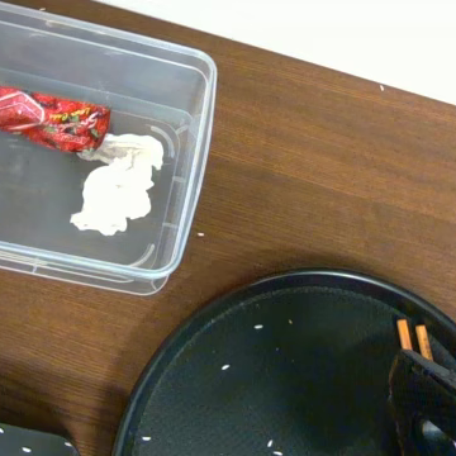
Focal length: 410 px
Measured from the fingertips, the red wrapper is 33.5 cm away.
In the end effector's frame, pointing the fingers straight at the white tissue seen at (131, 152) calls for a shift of 5.6 cm left and 3.0 cm down.
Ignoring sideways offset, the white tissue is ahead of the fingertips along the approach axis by 29.4 cm.
